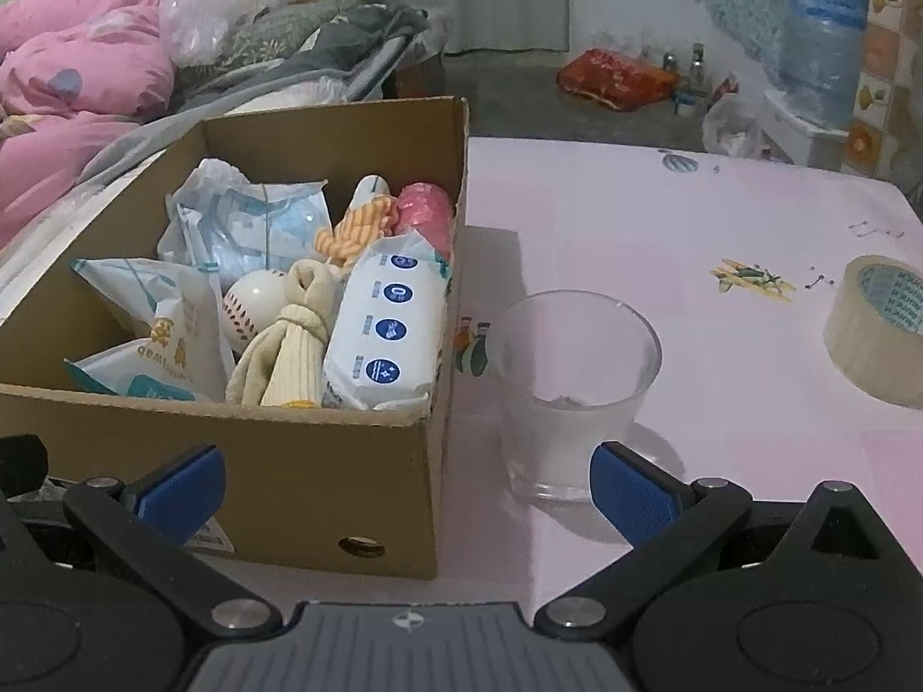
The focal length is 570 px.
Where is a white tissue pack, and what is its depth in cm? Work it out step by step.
Position in the image: (380, 362)
Edge pixels: (339, 314), (442, 327)
Size in pixels = sqrt((442 - 339)**2 + (327 - 314)**2) = 104 px
Physical size ~ 4.6 cm
Distance = focal length * physical size / size in pixels = 570 * 4.6 / 104 = 25.2 cm
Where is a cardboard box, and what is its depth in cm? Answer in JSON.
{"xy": [337, 490], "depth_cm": 18.8}
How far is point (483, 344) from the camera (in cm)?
34.9
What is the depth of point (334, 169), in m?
0.43
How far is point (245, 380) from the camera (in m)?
0.27
